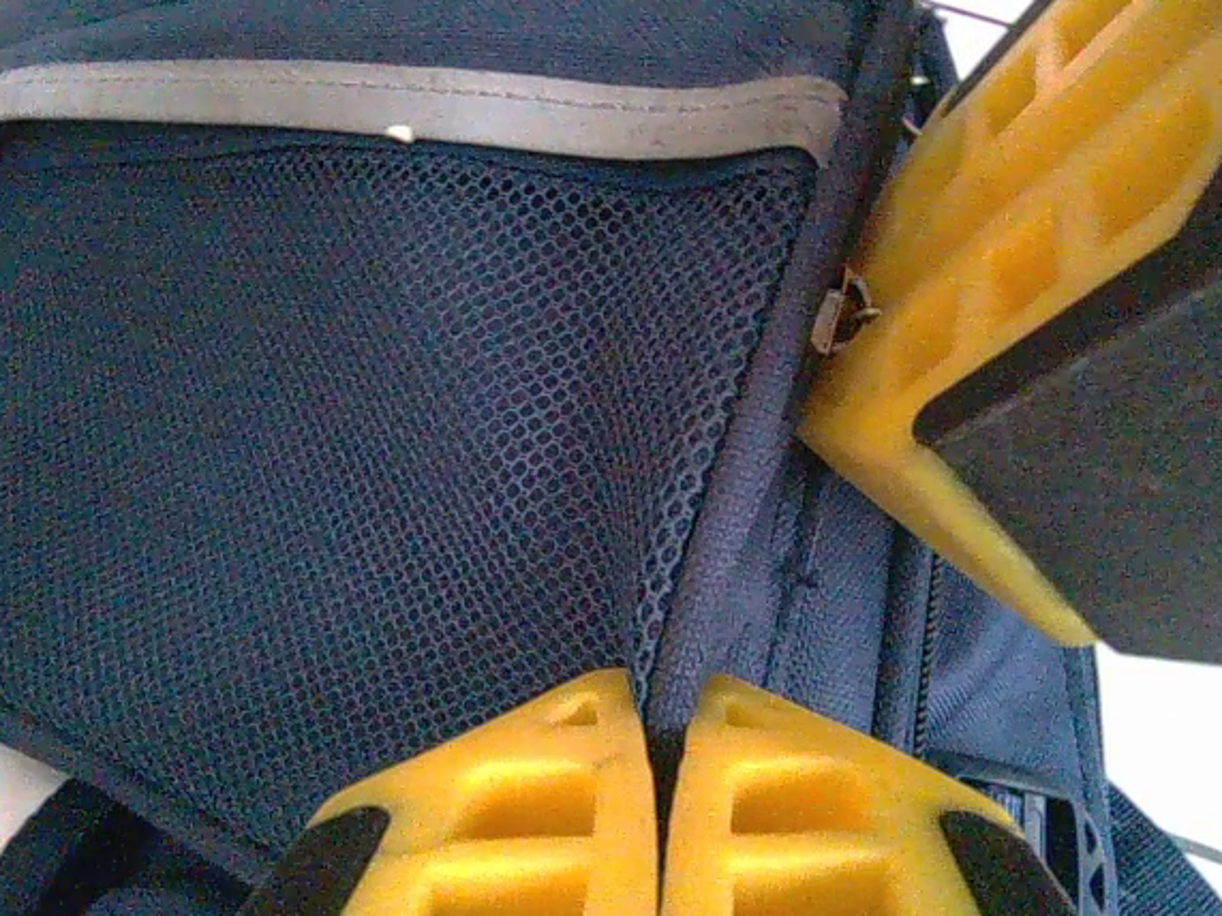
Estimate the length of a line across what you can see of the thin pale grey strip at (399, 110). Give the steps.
True size ≈ 1.0 cm
Edges: (398, 140), (401, 67)
Size in the image = √((401 − 398)² + (140 − 67)²) = 73 px
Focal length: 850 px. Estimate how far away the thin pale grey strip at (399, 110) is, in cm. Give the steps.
Distance from the camera = focal length × true size ÷ size in the image = 850 × 1.0 ÷ 73 = 11.6 cm
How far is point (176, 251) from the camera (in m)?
0.137
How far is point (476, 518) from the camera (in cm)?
10.9
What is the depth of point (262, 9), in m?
0.132
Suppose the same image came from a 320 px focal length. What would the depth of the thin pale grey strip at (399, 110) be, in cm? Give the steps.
Distance from the camera = focal length × true size ÷ size in the image = 320 × 1.0 ÷ 73 = 4.4 cm
